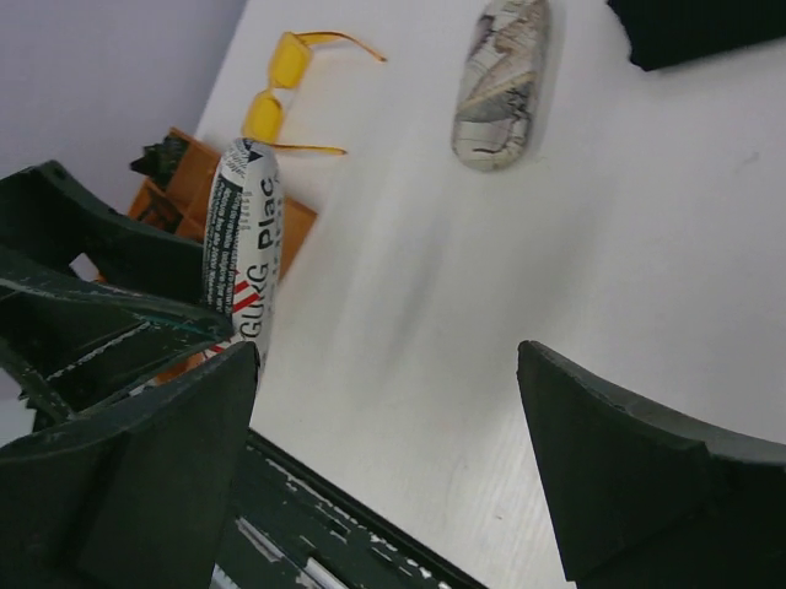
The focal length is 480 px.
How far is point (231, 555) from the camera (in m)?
0.45
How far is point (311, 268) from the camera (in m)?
0.50
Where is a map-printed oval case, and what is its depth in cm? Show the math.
Location: (504, 73)
Edge pixels: (463, 76), (537, 89)
Apparent span = sqrt((537 - 463)^2 + (89 - 76)^2) = 75 px
Actual span ≈ 6.2 cm
Distance from the camera = focal length * actual span / apparent span = 480 * 6.2 / 75 = 39.7 cm
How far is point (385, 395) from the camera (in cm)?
40.3
